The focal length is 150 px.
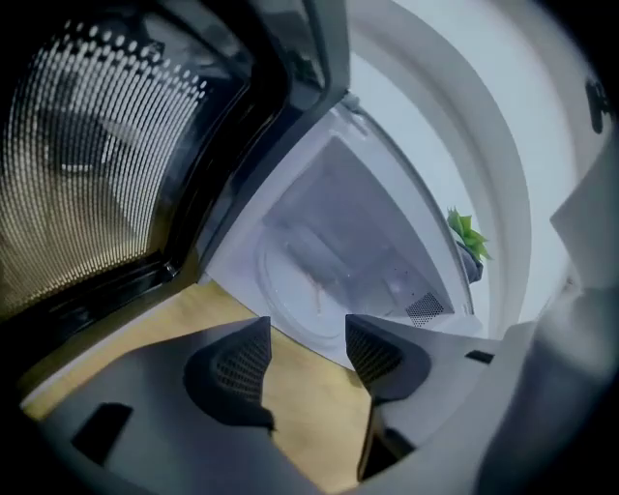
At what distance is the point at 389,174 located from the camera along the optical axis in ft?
0.345

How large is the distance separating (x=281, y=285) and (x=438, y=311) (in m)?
0.257

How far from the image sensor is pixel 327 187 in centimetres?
35.3

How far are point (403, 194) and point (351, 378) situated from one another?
333 mm

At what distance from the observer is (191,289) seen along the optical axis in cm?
14.7

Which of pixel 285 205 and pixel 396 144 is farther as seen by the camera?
pixel 285 205

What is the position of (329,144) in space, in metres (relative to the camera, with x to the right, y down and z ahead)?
(0.016, -0.084, 0.104)

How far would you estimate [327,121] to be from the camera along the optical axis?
9.3 cm

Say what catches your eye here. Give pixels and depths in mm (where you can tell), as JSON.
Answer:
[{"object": "open door", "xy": [87, 174]}, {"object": "turntable plate", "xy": [302, 288], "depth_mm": 260}]

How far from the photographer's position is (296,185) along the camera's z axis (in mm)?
344

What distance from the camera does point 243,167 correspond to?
7.9cm

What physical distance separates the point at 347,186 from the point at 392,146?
251 mm

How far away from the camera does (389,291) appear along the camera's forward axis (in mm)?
295

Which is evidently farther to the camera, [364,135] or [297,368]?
[297,368]

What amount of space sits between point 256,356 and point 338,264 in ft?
1.245

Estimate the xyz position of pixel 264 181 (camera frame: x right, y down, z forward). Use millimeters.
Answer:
(-36, -53, 109)

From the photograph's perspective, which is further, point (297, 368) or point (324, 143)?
point (297, 368)

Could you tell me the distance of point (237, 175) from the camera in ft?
0.265
